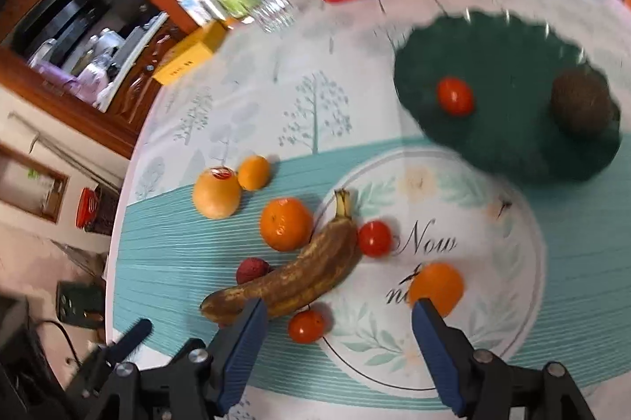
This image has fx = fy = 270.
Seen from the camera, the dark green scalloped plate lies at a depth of 20.4 centimeters.
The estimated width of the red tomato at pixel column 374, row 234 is 2.5 centimeters.
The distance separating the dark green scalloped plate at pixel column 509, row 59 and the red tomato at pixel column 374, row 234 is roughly 24.4 centimeters.
